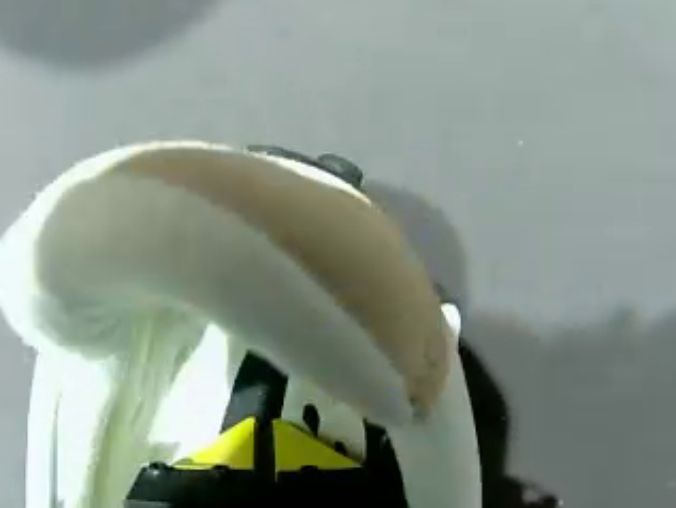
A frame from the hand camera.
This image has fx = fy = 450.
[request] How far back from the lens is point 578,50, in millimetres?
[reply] 163
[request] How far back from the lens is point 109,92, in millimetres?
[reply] 169
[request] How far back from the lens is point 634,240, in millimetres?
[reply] 147
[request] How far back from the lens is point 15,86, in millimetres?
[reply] 175
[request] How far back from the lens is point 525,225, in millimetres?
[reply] 150
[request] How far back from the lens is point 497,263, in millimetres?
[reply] 148
